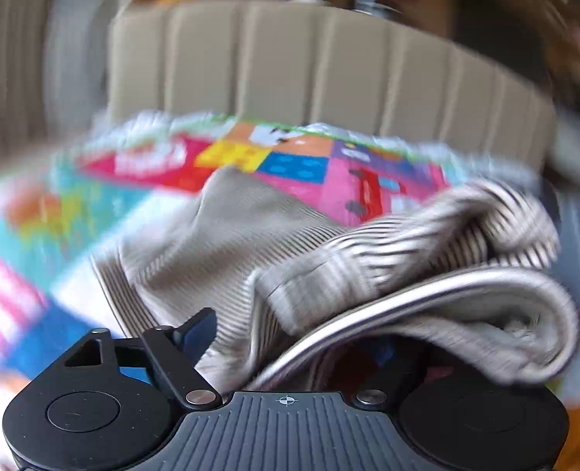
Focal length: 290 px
Which object lies further away from the lens, the brightly patterned patchwork quilt near x=300, y=157 or the spot at pixel x=359, y=73?
[1] the brightly patterned patchwork quilt near x=300, y=157
[2] the spot at pixel x=359, y=73
=> 2
What is the direct line distance between the brightly patterned patchwork quilt near x=300, y=157 and the spot at pixel x=461, y=106?
[1] 12 inches
[2] 22 inches
=> 2
Would the beige padded headboard near x=322, y=65 be more than 10 inches from the camera in this shot?
[1] Yes
[2] No
=> 1
Checking: how far is the beige padded headboard near x=322, y=65 from the spot at pixel x=260, y=127?
[1] 10 inches
[2] 6 inches
=> 1
Find the distance between the spot at pixel x=90, y=272 and the camera.
[1] 5 inches
[2] 8 inches
=> 2
Compare the spot at pixel x=260, y=127 with the spot at pixel x=169, y=162: which one is closer to the camera?
[1] the spot at pixel x=260, y=127
[2] the spot at pixel x=169, y=162
=> 2
In this picture, how far from the camera is the spot at pixel x=220, y=52?
[1] 12 inches
[2] 6 inches
[3] 44 inches
[4] 23 inches
=> 4
